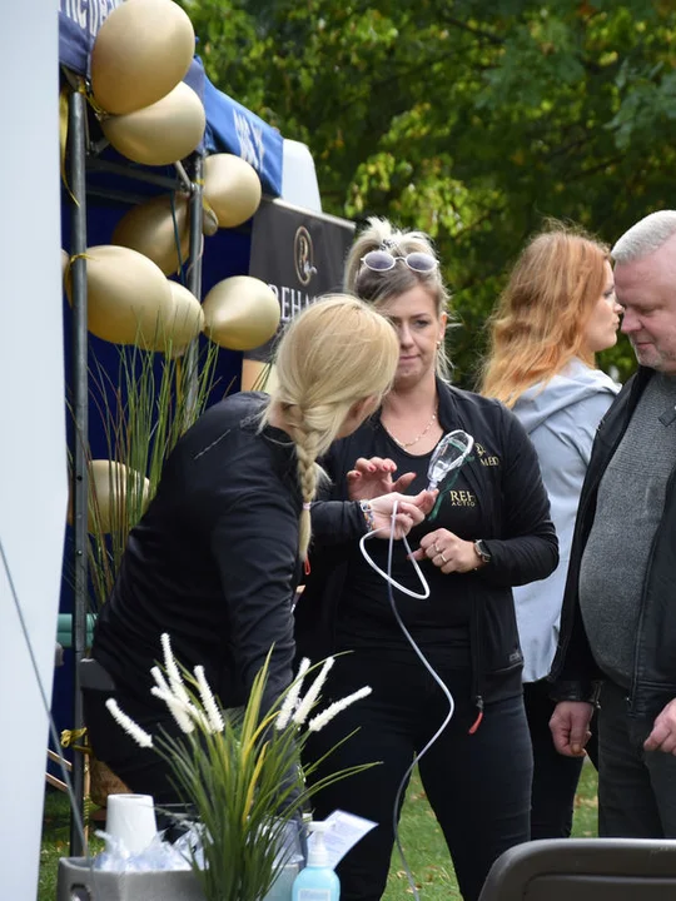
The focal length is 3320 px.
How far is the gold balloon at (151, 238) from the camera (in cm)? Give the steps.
Edge pixels: (166, 195), (166, 275)
Real size ≈ 27.6 cm
Size in the image = 275 - 195 = 80 px
Distance from the camera = focal length * real size / size in the image = 3320 * 27.6 / 80 = 1145.4 cm
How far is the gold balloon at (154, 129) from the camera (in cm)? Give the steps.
Edge pixels: (112, 146), (203, 104)
Real size ≈ 30.4 cm
Size in the image = sqrt((203 - 112)^2 + (146 - 104)^2) = 100 px
Distance from the camera = focal length * real size / size in the image = 3320 * 30.4 / 100 = 1009.3 cm
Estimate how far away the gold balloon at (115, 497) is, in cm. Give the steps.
Edge pixels: (113, 460), (113, 534)
Real size ≈ 22.5 cm
Size in the image = 534 - 460 = 74 px
Distance from the camera = focal length * real size / size in the image = 3320 * 22.5 / 74 = 1009.5 cm
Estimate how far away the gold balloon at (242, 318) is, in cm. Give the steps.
Edge pixels: (203, 313), (281, 313)
Real size ≈ 28.2 cm
Size in the image = 281 - 203 = 78 px
Distance from the camera = focal length * real size / size in the image = 3320 * 28.2 / 78 = 1200.3 cm
